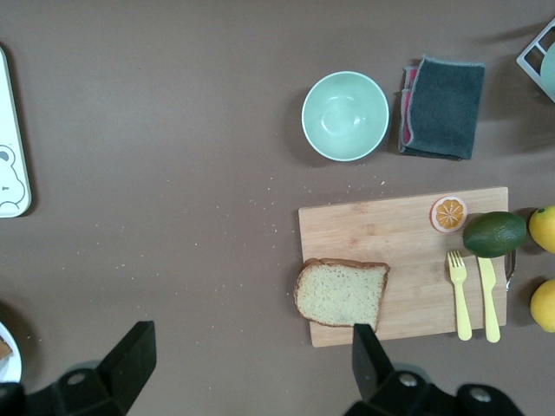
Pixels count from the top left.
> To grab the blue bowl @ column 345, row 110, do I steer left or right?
right
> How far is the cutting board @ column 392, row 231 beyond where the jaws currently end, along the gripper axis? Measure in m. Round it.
0.36m
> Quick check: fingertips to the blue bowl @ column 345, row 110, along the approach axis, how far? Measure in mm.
350mm
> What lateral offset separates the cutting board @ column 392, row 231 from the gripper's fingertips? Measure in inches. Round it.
8in right
